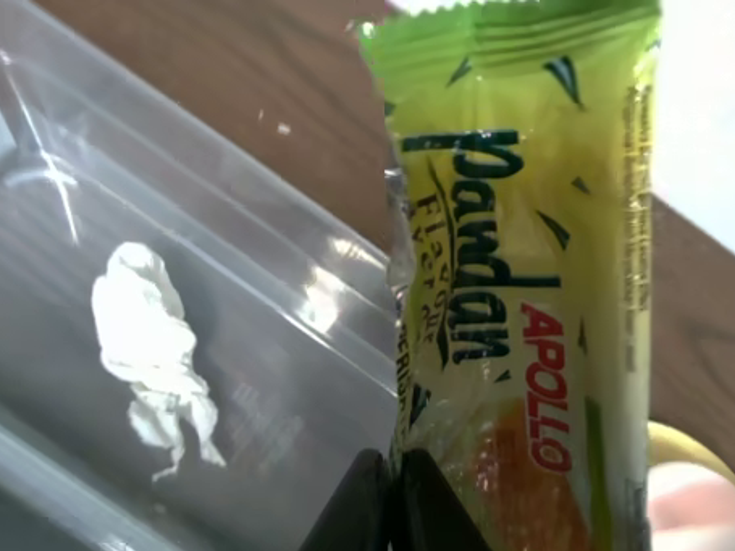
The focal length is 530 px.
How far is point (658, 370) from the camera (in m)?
0.374
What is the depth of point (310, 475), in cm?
26.7
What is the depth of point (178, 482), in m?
0.247
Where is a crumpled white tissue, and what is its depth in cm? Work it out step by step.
Location: (152, 356)
Edges: (118, 246), (181, 460)
Span in pixels = √((181 - 118)² + (460 - 246)²) = 223 px
Actual span ≈ 10.7 cm
Depth = focal length × actual span / span in pixels = 530 × 10.7 / 223 = 25.4 cm
